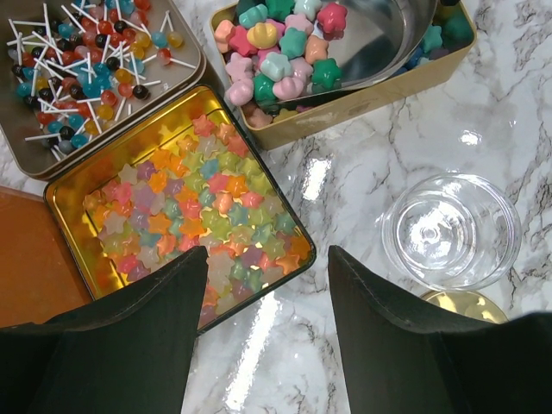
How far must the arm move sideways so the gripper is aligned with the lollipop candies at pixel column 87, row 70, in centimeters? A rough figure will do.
Something like 18 centimeters left.
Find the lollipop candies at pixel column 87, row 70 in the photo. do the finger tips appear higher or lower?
The finger tips are lower in the photo.
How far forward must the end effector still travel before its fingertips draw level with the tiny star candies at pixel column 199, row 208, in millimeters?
Approximately 116 millimeters.
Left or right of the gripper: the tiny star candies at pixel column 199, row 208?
Left for the tiny star candies at pixel column 199, row 208.
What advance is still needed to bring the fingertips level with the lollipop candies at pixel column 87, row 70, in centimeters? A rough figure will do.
24 centimeters along the approach axis.
